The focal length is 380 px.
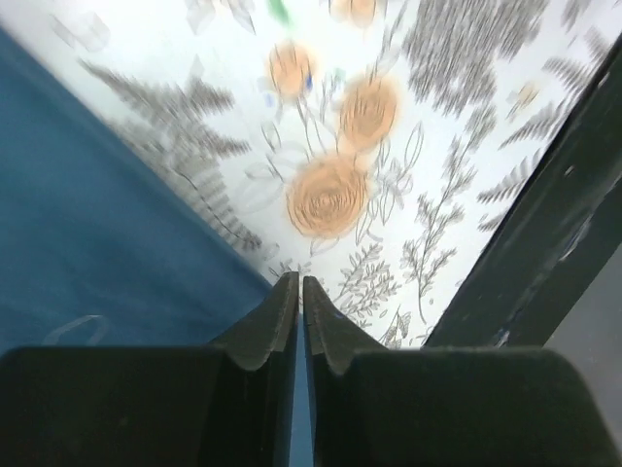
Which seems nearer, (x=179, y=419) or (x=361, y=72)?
(x=179, y=419)

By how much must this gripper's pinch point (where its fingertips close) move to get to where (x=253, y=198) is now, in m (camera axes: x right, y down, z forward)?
(-0.020, -0.034, 0.015)

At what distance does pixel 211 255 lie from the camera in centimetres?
16.4

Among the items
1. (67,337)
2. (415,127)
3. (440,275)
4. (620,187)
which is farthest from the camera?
(620,187)

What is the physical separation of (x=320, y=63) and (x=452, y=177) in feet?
0.307

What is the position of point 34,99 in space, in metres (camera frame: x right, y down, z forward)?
(-0.087, -0.044, 0.122)

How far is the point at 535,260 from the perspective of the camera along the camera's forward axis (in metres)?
0.255

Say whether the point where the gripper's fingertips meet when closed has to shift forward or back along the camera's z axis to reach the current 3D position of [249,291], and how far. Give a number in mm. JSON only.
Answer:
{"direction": "forward", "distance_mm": 30}

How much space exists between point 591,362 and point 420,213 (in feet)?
0.937

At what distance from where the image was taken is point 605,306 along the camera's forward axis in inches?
12.43

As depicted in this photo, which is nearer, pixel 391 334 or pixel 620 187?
pixel 391 334

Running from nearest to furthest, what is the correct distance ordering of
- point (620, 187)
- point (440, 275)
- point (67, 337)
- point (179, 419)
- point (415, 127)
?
1. point (179, 419)
2. point (67, 337)
3. point (415, 127)
4. point (440, 275)
5. point (620, 187)

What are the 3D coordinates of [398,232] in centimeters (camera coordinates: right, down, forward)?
(5.0, -0.3, 20.1)

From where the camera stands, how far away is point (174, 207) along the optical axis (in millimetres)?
150

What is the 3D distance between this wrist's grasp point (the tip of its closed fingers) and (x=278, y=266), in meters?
0.036

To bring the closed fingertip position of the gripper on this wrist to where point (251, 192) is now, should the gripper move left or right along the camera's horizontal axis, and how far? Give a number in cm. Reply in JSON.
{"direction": "left", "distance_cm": 2.1}

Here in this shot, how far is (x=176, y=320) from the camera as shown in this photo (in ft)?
0.566

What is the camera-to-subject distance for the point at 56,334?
0.496ft

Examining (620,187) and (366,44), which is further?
(620,187)

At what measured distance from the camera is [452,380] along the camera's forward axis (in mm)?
32

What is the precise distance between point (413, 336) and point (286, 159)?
14.6cm

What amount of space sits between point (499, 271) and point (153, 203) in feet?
0.702

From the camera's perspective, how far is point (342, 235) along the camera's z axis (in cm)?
18.9

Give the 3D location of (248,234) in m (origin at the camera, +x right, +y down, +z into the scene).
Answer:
(-0.025, -0.001, 0.171)

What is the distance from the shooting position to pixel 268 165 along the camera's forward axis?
0.161 meters

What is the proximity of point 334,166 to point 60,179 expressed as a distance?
10.7cm

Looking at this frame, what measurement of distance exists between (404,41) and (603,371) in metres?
0.388
